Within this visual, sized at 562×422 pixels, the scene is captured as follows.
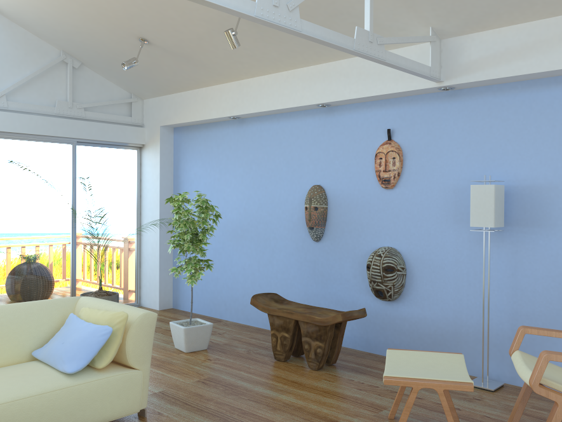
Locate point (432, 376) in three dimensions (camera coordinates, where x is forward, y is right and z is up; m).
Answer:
(2.98, 0.80, -0.87)

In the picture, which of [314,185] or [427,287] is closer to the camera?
[427,287]

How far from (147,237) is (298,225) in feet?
7.50

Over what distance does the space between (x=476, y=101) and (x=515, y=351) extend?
193 cm

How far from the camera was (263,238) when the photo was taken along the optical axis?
5.82 meters

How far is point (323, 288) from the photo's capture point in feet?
17.4

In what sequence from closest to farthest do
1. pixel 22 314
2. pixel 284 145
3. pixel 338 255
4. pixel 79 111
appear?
1. pixel 22 314
2. pixel 338 255
3. pixel 284 145
4. pixel 79 111

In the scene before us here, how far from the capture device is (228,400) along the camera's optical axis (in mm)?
3745

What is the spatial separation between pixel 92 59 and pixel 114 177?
139 centimetres

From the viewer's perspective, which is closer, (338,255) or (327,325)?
(327,325)

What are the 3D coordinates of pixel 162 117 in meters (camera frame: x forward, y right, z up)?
(6.67, -1.41, 1.10)

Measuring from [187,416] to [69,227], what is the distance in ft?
11.5

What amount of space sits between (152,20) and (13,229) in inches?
103

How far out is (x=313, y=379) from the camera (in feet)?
13.8

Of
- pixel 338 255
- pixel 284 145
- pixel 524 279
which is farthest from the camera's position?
pixel 284 145

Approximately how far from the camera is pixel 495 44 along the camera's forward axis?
13.0 ft

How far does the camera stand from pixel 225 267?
20.4 feet

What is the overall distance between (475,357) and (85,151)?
467 cm

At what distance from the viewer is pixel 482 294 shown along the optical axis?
14.0 feet

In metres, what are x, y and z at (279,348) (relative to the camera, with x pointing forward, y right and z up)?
(4.65, -0.01, -1.13)

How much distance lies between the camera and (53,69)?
6.13m

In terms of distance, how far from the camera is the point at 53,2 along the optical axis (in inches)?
205

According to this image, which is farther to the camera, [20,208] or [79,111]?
[79,111]
